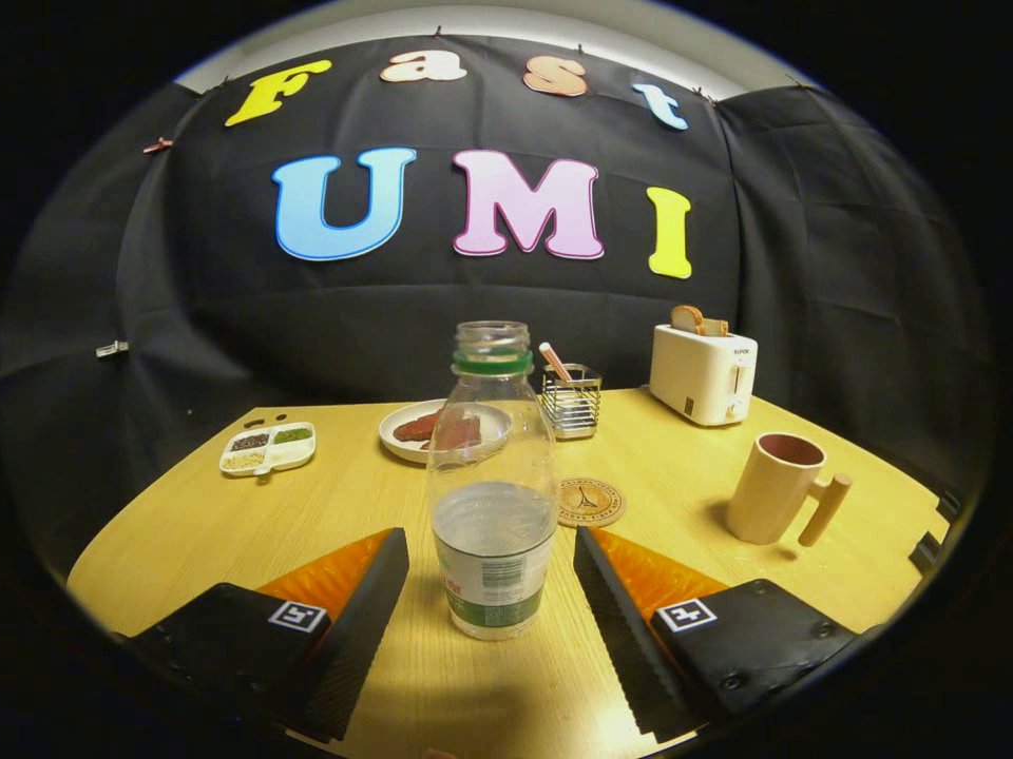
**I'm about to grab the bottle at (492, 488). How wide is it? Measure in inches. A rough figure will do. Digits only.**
2

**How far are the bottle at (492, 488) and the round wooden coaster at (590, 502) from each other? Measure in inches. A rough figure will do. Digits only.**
9

